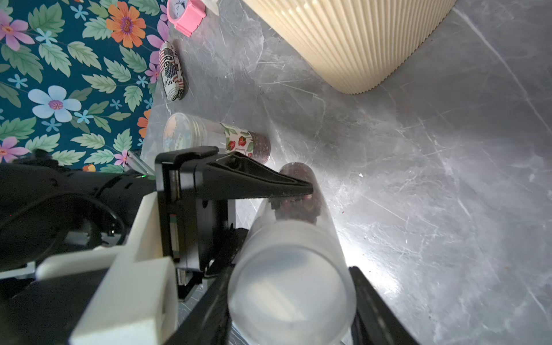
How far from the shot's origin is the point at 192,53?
52.1cm

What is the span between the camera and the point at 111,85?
581 mm

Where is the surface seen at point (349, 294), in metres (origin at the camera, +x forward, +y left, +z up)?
(0.076, -0.025, -0.047)

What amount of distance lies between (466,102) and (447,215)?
0.429 ft

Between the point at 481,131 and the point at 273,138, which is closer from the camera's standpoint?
the point at 481,131

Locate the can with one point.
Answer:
[171, 72]

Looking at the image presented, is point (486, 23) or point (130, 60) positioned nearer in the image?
point (486, 23)

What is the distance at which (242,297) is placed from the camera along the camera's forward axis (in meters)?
0.078

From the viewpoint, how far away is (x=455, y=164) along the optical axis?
9.34 inches

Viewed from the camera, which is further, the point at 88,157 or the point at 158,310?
the point at 88,157

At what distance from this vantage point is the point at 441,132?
24.6 centimetres

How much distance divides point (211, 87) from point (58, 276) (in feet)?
1.539

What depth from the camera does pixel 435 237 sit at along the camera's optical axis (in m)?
0.244

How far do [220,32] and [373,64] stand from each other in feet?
1.352

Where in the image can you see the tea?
(295, 199)

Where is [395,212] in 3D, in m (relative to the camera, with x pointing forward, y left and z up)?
(0.267, -0.153, -0.057)

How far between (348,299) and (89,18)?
79.5 cm

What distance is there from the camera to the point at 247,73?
0.418 m

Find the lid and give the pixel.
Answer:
(290, 287)

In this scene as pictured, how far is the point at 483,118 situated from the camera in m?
0.226
